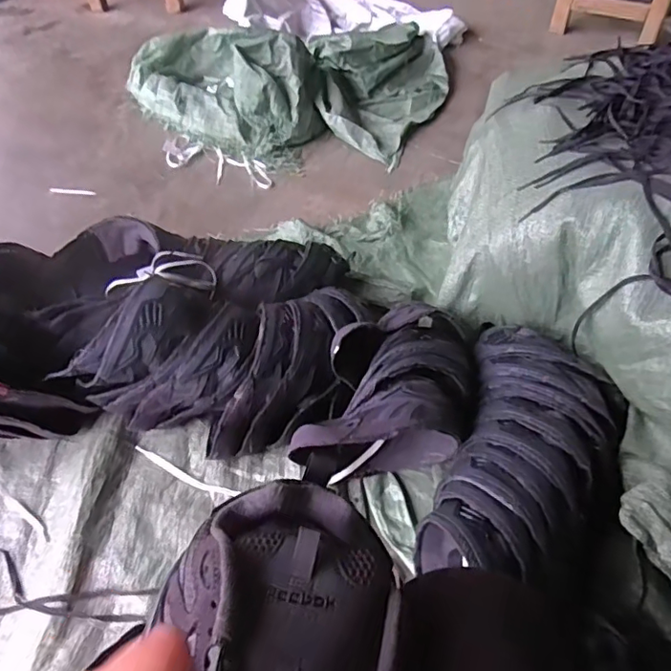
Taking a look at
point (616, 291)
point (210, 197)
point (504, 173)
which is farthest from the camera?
point (210, 197)

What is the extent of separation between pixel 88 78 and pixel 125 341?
1.23 meters

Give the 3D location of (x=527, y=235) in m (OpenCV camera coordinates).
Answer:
(0.256, -0.134, 0.754)

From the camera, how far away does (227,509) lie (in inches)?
12.67

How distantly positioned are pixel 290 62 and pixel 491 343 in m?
0.85

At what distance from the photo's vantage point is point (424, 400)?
690 millimetres

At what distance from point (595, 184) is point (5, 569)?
0.91 m

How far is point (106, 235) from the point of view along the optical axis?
36.28 inches

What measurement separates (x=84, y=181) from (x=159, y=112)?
274mm

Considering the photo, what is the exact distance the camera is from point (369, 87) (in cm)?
143.6

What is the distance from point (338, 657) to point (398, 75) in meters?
1.49

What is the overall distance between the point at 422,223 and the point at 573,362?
0.49m

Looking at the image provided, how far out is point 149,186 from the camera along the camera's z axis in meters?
1.28

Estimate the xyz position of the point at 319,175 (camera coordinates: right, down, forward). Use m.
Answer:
(-0.035, -0.359, 1.263)

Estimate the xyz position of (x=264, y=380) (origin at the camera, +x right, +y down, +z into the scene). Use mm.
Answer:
(-94, 60, 745)

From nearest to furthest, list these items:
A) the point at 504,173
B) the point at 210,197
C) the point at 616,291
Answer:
the point at 616,291, the point at 504,173, the point at 210,197

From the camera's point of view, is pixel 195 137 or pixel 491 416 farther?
pixel 195 137

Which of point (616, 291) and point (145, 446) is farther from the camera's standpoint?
point (145, 446)

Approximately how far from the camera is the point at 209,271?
0.87 metres

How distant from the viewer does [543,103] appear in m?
0.81

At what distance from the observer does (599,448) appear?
689 millimetres

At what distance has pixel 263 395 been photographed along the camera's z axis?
75.1 centimetres

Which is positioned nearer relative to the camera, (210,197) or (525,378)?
(525,378)
